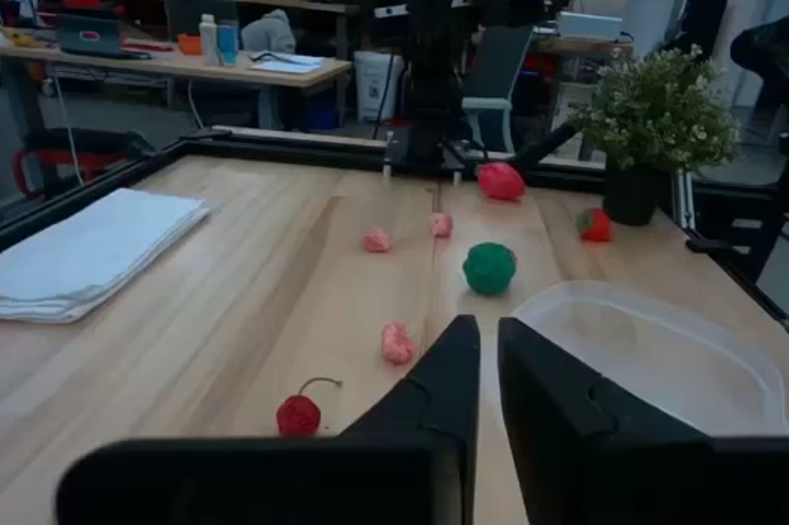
Is the gripper currently to the right of the white cloth at column 54, row 276, so that it must move left?
Answer: yep
What advance is still needed to bring the fingertips level with the white cloth at column 54, row 276? Use a full sentence.
Answer: The white cloth at column 54, row 276 lies ahead of the gripper tips, along the gripper axis, by 27.6 centimeters.
